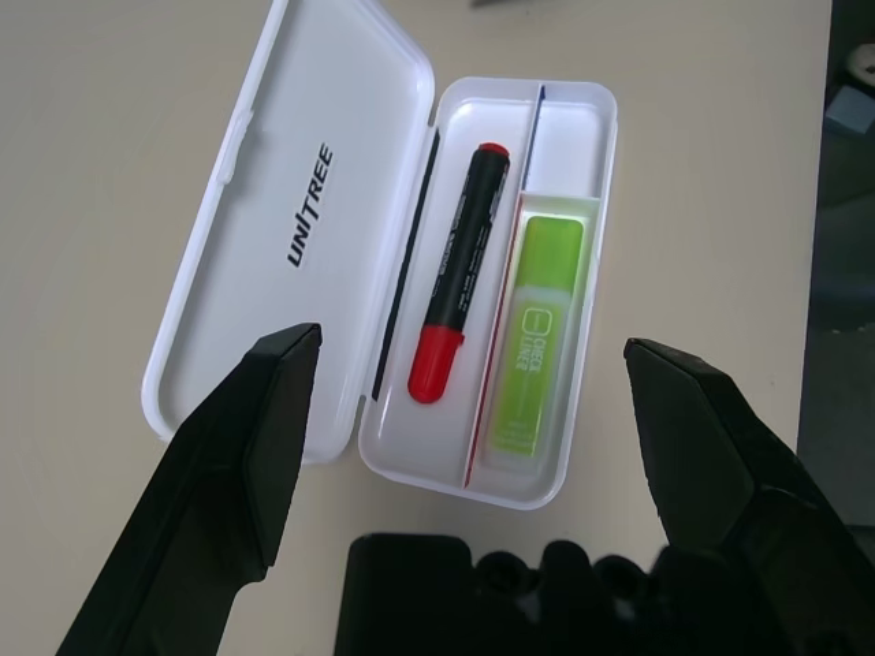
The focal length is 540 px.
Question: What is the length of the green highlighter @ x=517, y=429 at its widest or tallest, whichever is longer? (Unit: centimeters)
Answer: It's 11 cm long.

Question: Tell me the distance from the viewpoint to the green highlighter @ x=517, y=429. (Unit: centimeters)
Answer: Roughly 21 cm from the viewpoint.

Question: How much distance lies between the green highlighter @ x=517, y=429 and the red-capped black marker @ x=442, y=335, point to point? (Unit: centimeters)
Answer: I'd say 5 cm.

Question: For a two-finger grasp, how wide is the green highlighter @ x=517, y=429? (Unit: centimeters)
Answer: Roughly 2 cm.

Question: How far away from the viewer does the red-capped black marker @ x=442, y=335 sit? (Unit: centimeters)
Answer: Estimated at 23 cm.

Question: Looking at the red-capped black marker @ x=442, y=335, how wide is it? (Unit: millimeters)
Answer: It's about 17 mm across.

